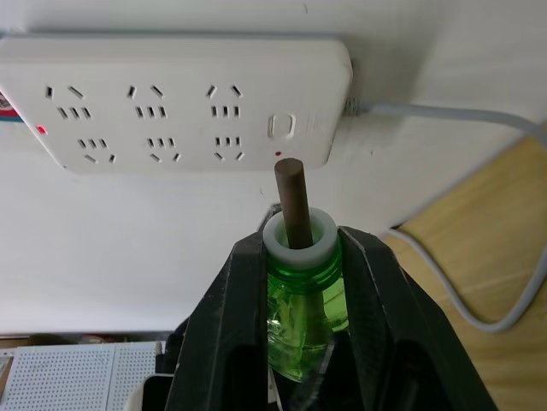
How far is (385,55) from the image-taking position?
201 millimetres

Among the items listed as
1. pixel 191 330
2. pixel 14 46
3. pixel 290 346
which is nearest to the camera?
pixel 191 330

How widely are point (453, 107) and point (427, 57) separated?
0.056m

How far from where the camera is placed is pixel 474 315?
1.049 feet

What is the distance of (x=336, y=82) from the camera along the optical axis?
0.591 feet

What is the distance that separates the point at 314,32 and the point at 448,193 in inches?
10.43

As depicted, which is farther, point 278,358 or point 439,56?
point 439,56

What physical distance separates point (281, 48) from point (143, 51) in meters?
0.070

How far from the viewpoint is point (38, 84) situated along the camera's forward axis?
0.559 ft

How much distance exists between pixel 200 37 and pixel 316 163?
11.2cm

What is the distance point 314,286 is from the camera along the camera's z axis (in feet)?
0.300

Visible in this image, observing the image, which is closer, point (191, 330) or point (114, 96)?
point (191, 330)

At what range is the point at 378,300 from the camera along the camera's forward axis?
0.219ft

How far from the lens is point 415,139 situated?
0.278 metres

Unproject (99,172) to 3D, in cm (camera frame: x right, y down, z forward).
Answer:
(-12.4, -2.5, 23.1)

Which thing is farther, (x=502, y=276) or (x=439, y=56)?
(x=502, y=276)

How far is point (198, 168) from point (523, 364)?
0.301 metres

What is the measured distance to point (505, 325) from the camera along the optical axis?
0.282 m

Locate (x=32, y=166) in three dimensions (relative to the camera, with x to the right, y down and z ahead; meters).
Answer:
(-0.198, -0.035, 0.267)

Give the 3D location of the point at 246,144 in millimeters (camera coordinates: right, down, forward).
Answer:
(-19, -42, 217)

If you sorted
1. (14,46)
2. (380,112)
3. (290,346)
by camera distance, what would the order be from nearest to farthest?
1. (290,346)
2. (14,46)
3. (380,112)

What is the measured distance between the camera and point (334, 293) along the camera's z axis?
0.094 m

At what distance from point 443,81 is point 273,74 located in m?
0.126
